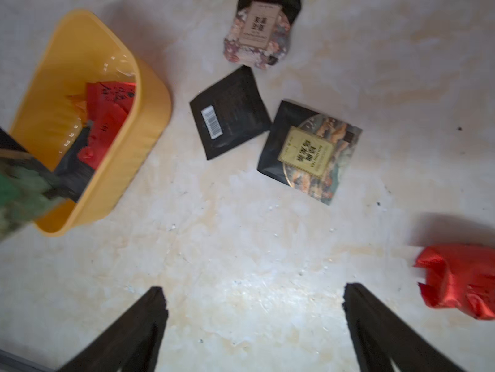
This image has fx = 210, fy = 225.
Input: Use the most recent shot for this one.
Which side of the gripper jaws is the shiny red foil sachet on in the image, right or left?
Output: right
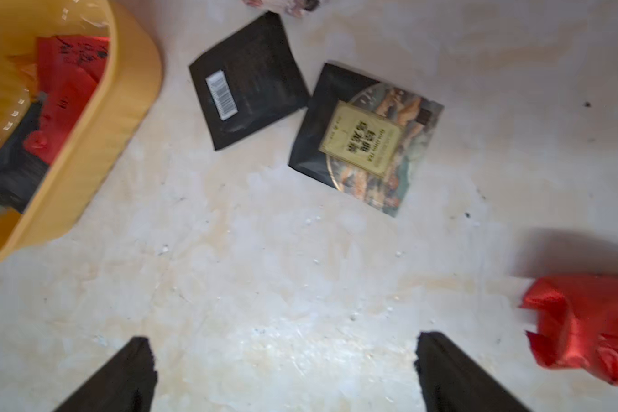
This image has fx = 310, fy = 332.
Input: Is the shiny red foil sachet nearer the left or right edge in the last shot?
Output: right
